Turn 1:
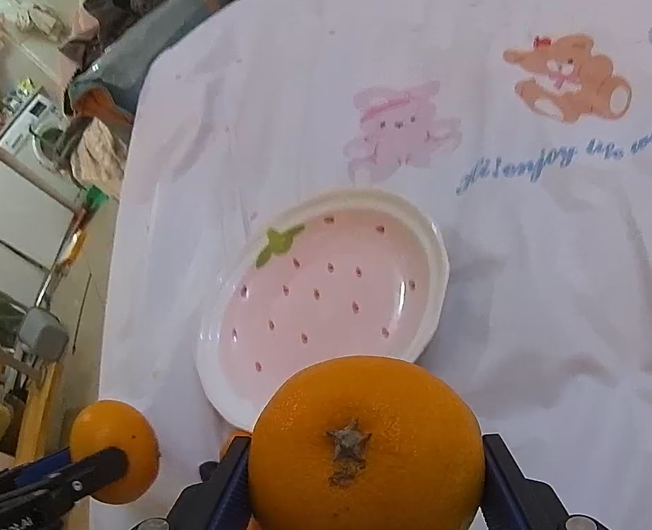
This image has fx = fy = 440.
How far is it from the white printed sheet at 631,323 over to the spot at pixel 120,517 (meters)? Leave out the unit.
0.386
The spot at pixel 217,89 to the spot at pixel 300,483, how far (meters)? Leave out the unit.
0.605
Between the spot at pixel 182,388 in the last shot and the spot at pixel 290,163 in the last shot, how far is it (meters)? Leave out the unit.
0.240
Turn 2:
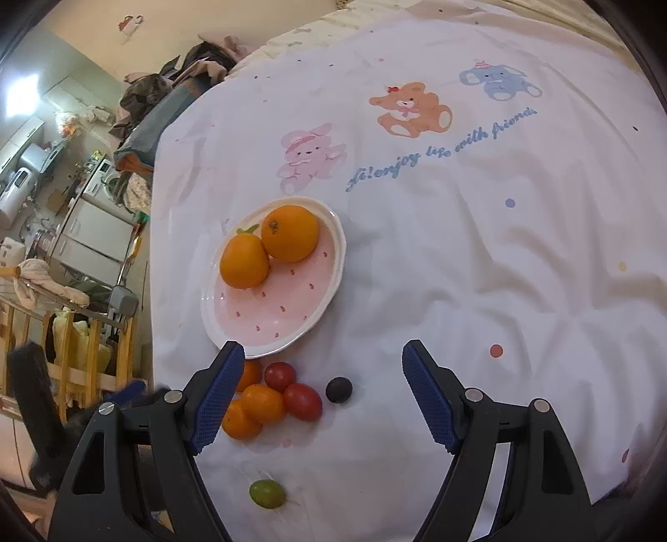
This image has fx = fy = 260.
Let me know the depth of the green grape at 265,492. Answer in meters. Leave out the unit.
0.162
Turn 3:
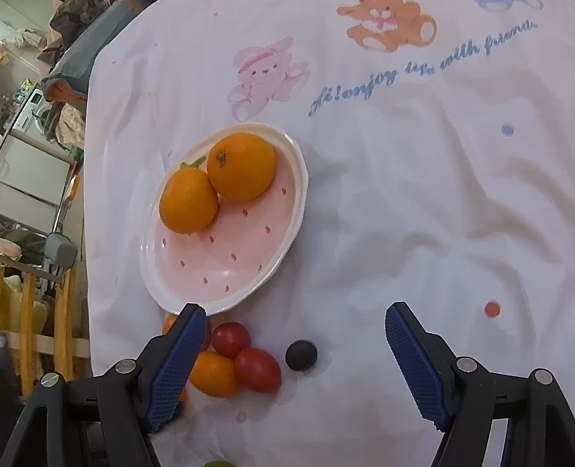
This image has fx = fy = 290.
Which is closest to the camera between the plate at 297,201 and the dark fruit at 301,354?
dark fruit
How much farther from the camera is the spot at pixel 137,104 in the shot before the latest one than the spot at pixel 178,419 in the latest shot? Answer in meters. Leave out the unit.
0.337
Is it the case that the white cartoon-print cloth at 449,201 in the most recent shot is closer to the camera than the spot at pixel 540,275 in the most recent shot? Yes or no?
no
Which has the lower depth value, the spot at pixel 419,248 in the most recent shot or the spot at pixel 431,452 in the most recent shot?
spot at pixel 431,452 in the most recent shot
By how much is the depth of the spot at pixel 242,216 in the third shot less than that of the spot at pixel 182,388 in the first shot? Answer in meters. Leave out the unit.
0.051
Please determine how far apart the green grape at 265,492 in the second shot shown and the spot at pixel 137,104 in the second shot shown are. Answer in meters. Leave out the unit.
1.047
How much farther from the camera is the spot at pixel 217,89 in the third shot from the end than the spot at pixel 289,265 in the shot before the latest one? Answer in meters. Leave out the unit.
0.293
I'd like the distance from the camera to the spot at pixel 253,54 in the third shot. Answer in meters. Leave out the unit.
0.348
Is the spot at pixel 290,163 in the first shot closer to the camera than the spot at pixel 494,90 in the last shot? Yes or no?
no
